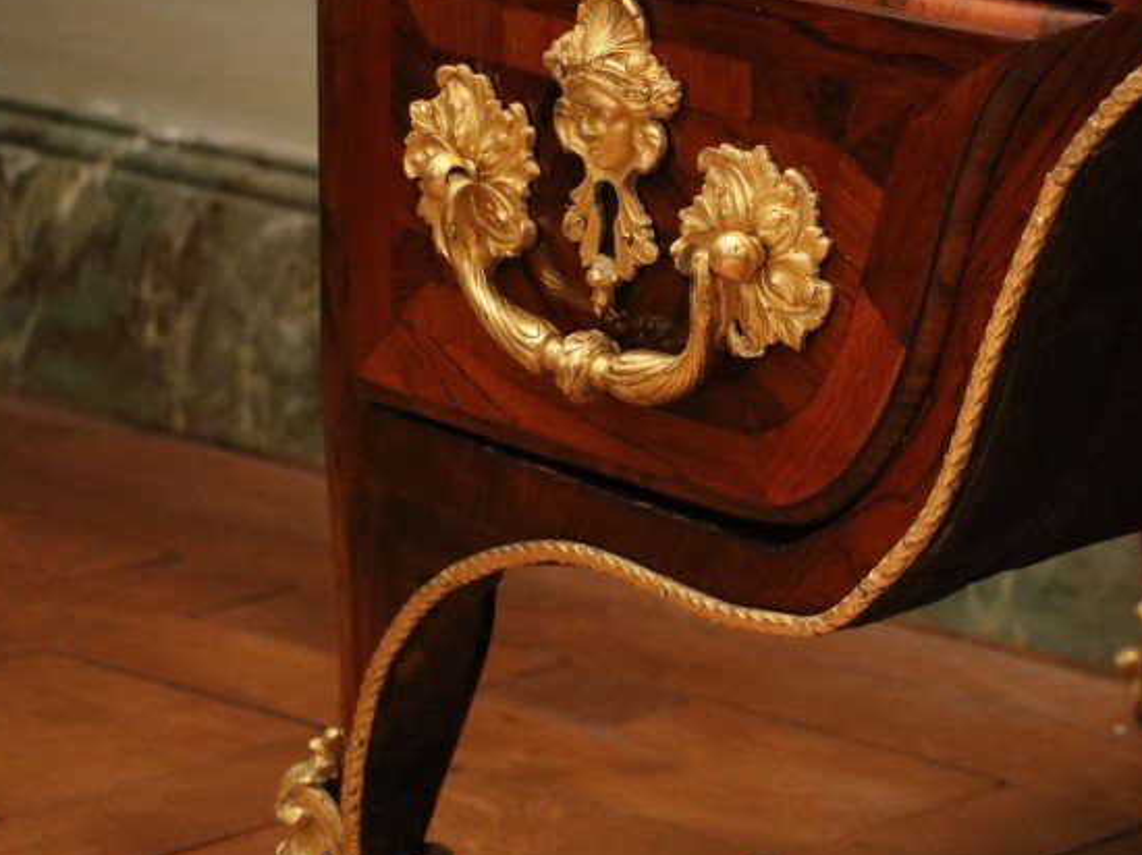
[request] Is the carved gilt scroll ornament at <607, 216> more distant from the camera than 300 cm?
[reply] No.
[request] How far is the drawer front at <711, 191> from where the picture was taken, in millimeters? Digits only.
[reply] 1558
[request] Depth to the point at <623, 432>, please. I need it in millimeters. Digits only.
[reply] 1601
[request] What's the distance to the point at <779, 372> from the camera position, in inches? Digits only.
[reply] 61.3
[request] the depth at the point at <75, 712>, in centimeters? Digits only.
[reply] 207.9
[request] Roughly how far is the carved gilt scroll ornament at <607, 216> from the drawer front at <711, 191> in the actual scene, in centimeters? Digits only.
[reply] 5.6
